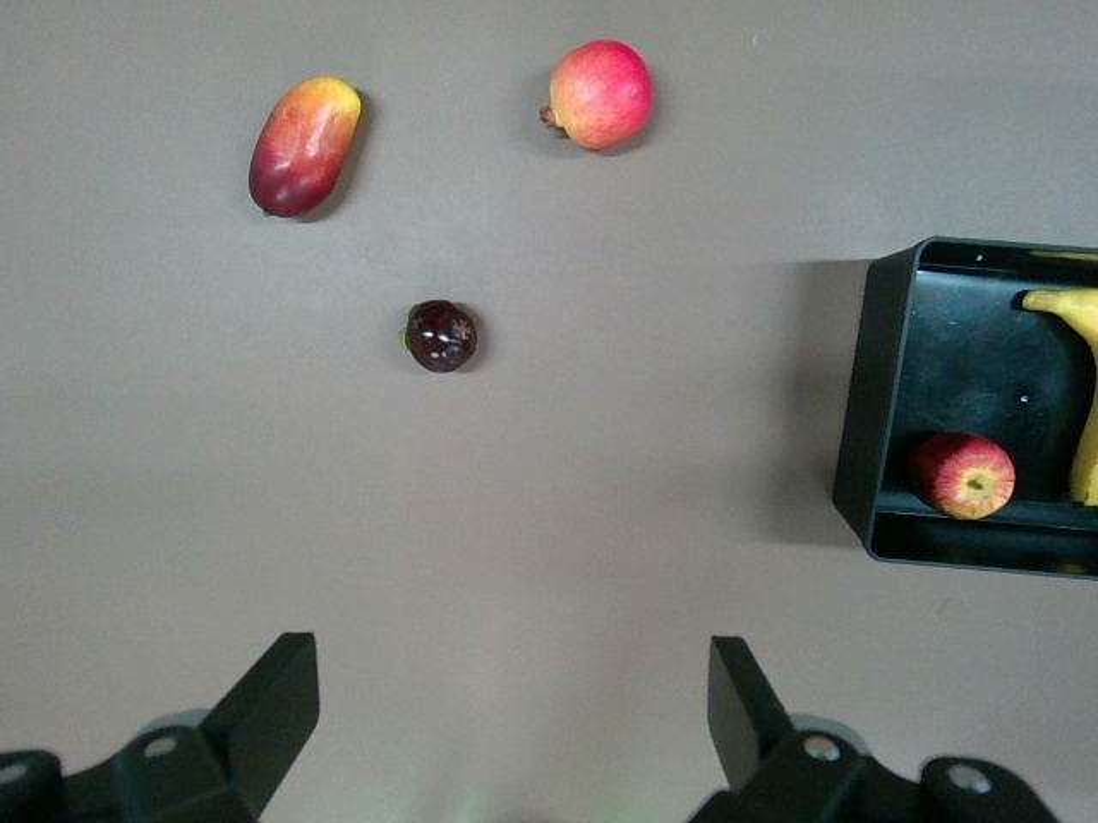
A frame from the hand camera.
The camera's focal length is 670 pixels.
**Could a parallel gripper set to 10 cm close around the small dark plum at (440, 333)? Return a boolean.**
True

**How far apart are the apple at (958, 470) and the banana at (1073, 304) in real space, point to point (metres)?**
The distance is about 0.167 m.

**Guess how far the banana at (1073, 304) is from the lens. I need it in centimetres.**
53.4 cm.

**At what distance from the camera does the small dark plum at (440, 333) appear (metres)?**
0.545 m from the camera.

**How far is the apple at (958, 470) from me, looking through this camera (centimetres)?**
Its depth is about 52.5 cm.

